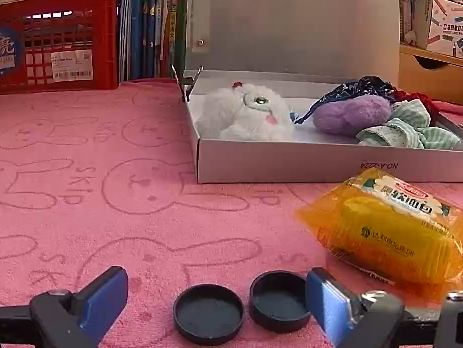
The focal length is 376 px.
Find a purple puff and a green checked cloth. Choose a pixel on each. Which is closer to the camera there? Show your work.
Purple puff: at (353, 114), depth ~ 33.9 cm
Green checked cloth: at (408, 129), depth ~ 30.6 cm
Compare the depths: 30.6 < 33.9
Answer: green checked cloth
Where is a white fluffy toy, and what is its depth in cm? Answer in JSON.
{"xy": [243, 114], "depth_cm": 29.3}
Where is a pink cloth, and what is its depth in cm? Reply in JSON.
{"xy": [18, 182], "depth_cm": 26.5}
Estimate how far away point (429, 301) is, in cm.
18.2
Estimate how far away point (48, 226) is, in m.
0.224
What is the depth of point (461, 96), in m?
0.550
